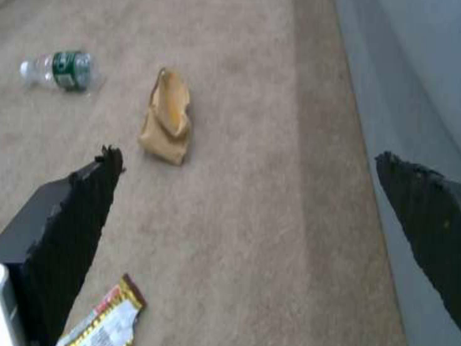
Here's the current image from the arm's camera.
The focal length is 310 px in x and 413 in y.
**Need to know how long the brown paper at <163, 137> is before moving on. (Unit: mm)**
151 millimetres.

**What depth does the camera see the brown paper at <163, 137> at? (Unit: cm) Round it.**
51 centimetres.

